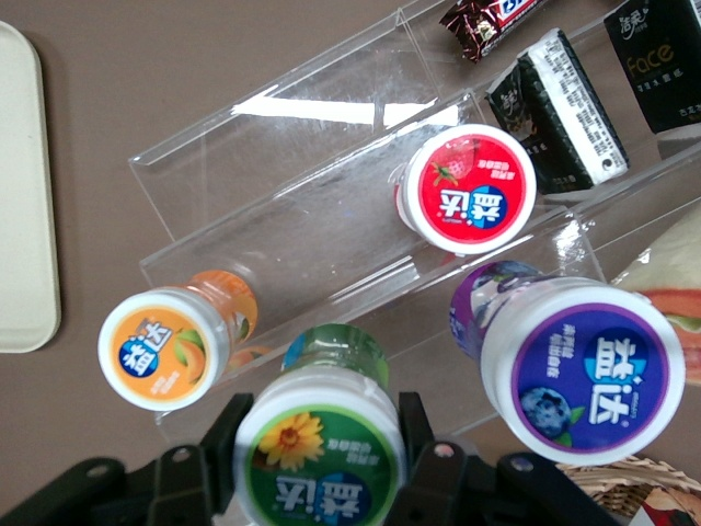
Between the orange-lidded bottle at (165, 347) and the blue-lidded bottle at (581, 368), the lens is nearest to the blue-lidded bottle.
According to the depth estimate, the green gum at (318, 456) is 4.7 inches from the camera.
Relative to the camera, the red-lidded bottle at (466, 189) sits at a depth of 7.0 inches.
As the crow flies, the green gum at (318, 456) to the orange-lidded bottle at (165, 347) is 3.9 inches.
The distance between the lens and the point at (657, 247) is 7.5 inches.
